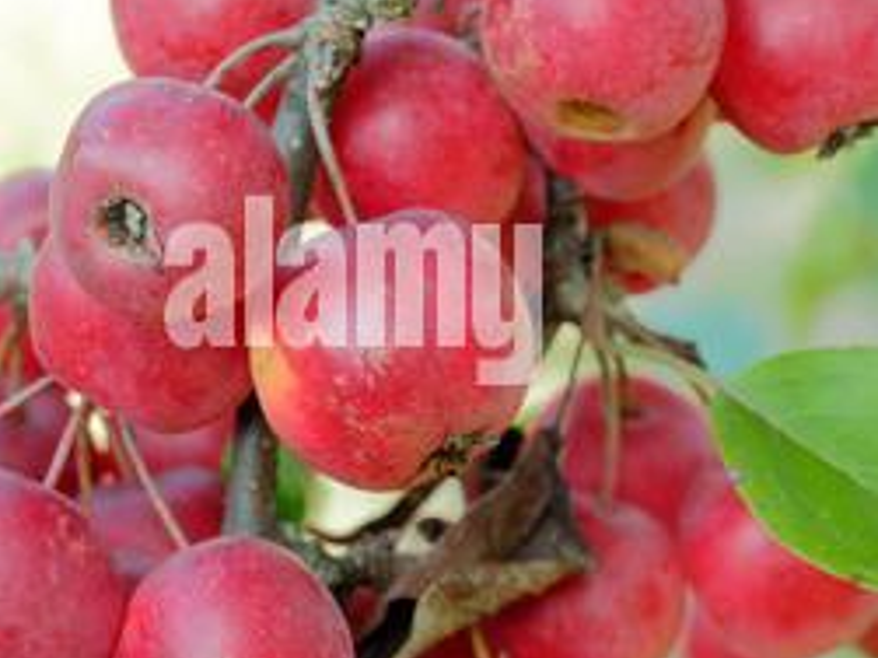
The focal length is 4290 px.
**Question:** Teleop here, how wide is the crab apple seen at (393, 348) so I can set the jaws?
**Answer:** 3.1 cm.

